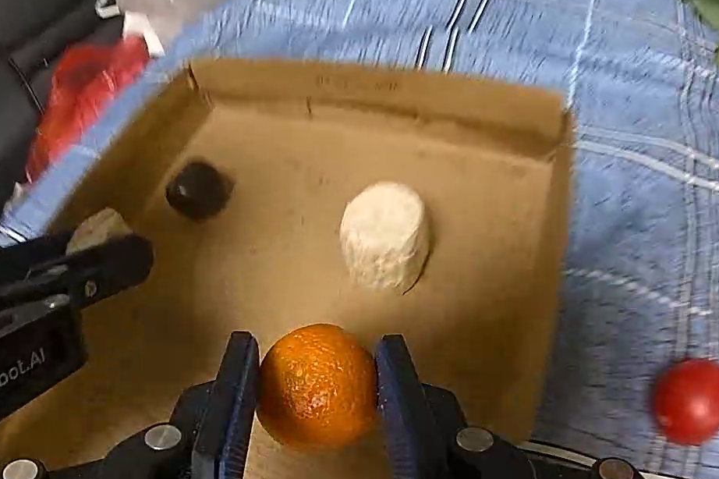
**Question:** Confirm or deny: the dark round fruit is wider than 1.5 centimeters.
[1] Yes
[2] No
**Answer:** [1] Yes

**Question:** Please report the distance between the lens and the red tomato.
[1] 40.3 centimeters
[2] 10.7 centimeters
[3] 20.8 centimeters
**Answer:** [2] 10.7 centimeters

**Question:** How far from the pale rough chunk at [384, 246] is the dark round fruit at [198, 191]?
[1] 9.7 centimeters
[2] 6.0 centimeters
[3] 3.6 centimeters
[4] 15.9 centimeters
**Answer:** [1] 9.7 centimeters

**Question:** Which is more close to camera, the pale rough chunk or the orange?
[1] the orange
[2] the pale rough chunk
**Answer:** [1] the orange

